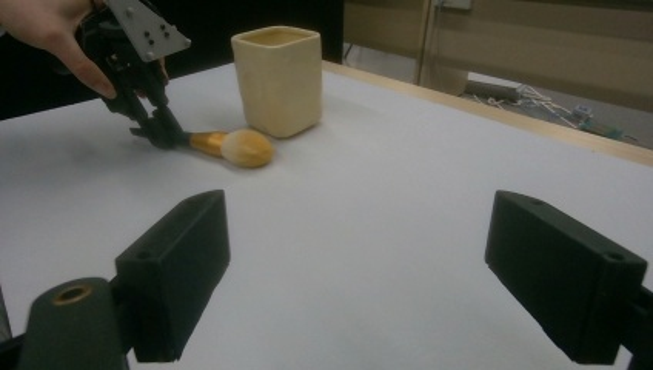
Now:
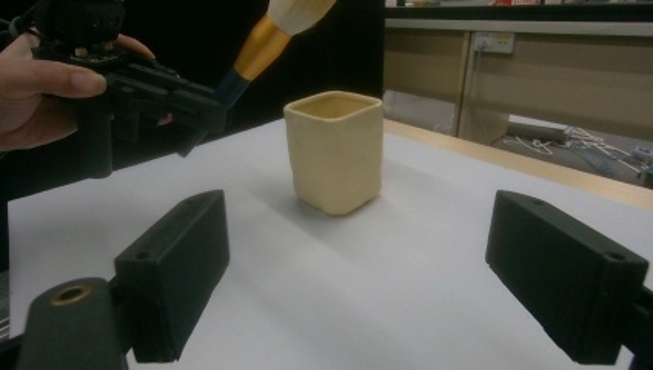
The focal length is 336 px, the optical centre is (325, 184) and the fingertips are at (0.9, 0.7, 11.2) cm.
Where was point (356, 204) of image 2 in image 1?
[298, 129]
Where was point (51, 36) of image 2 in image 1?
out of view
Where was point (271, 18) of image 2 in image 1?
out of view
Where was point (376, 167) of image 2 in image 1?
[316, 95]
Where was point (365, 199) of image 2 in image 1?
[307, 125]
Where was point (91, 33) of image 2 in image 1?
out of view
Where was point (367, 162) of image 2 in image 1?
[307, 89]
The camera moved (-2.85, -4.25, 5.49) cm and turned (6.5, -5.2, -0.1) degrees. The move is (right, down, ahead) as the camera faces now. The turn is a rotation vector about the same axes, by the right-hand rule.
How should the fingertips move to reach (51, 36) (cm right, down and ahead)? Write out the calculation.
In image 1: out of view, so can't triangulate
Depth ≈ 23.6 cm
Right of the camera ≈ -19.5 cm
Down from the camera ≈ -10.5 cm
From the fingertips = (right, down, depth) − fingertips = (-19.5, -10.5, 23.6) − (0.9, 0.7, 11.2) = (-20.4, -11.2, 12.4) cm
Would the fingertips close on that exact spot? no
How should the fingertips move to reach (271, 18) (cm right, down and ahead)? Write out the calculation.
In image 1: out of view, so can't triangulate
Depth ≈ 21.7 cm
Right of the camera = (x − centre x) × depth / focal length = (271 − 325) × 21.7 / 336 = -3.5 cm
Down from the camera = (y − centre y) × depth / focal length = (18 − 184) × 21.7 / 336 = -10.7 cm
From the fingertips = (right, down, depth) − fingertips = (-3.5, -10.7, 21.7) − (0.9, 0.7, 11.2) = (-4.4, -11.4, 10.5) cm
Would the fingertips close on that exact spot? no
